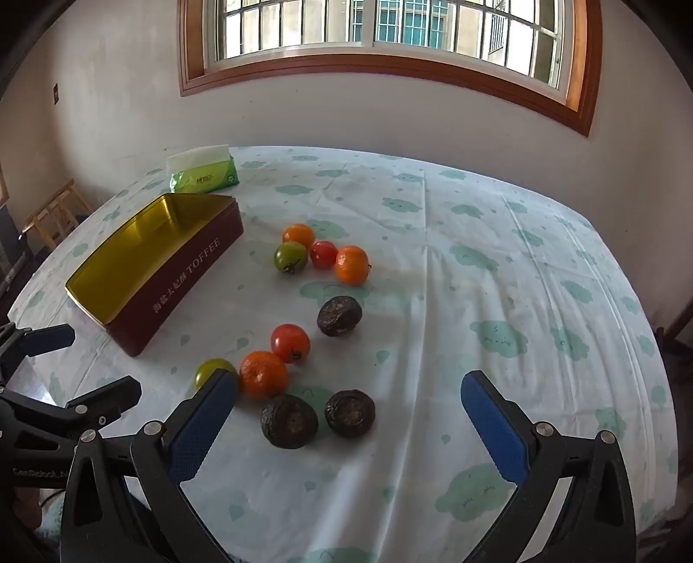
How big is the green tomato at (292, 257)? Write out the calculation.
True size ≈ 3.5 cm
Opposite edges: (274, 257), (307, 257)
Size in pixels = 307 - 274 = 33 px
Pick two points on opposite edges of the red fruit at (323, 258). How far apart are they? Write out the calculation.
True size ≈ 3.0 cm
Opposite edges: (323, 241), (323, 268)
Size in pixels = 268 - 241 = 27 px
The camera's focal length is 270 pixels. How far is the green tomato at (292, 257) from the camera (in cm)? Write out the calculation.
Distance = focal length × true size / size in pixels = 270 × 3.5 / 33 = 28.6 cm
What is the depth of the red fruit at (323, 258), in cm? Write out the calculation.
Distance = focal length × true size / size in pixels = 270 × 3.0 / 27 = 30.0 cm
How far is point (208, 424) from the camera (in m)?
0.079
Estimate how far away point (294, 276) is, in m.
0.286
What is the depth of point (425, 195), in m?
0.436
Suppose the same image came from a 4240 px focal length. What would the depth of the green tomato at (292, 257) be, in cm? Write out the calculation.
Distance = focal length × true size / size in pixels = 4240 × 3.5 / 33 = 449.7 cm
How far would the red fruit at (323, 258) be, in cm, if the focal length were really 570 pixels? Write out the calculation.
Distance = focal length × true size / size in pixels = 570 × 3.0 / 27 = 63.3 cm
